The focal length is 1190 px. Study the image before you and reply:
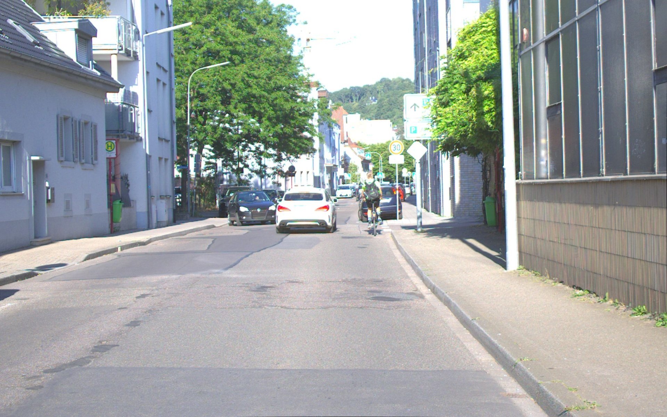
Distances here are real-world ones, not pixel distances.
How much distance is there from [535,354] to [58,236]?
22826 mm

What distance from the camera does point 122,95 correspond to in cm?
4106

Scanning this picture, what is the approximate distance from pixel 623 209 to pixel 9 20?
69.8 ft

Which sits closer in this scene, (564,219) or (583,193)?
(583,193)

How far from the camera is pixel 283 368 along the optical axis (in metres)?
10.3

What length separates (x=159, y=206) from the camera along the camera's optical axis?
144ft

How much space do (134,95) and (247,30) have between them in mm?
32365

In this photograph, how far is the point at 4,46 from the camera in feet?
85.7

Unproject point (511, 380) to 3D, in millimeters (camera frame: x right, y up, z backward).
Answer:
(1472, -1427, -9719)

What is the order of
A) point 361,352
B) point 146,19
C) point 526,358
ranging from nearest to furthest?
point 526,358, point 361,352, point 146,19

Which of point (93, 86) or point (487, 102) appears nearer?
point (487, 102)

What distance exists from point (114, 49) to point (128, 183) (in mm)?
4598

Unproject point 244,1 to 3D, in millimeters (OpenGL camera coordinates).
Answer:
(-5360, 12332, -73100)

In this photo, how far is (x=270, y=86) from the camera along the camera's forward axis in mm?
72100

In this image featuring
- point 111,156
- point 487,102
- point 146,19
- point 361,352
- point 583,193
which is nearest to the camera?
point 361,352

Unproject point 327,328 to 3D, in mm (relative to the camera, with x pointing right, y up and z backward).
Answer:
(-40, -1354, -13019)

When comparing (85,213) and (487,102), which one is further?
(85,213)

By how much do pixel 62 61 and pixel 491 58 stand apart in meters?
11.1

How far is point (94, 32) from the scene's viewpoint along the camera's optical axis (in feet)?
115

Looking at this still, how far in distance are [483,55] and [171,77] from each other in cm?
2113

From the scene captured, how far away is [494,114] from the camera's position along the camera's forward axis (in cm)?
2244

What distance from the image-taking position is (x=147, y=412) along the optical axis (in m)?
8.33

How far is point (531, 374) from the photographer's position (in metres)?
9.19
